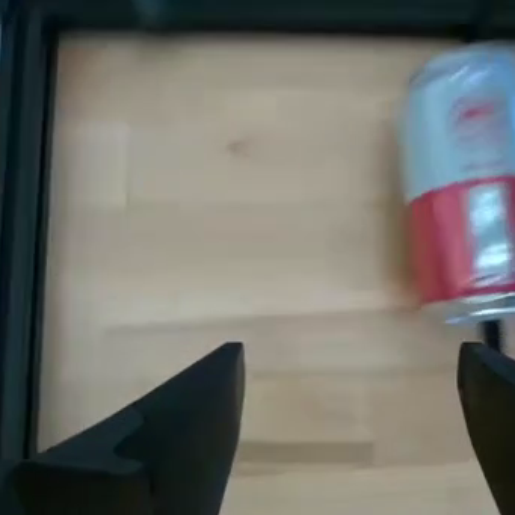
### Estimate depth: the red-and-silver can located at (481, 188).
Its depth is about 8.9 inches.

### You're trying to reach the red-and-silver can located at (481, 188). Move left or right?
For the red-and-silver can located at (481, 188), it's right.

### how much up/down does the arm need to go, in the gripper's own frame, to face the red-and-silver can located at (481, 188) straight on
Approximately 0.7 inches up.

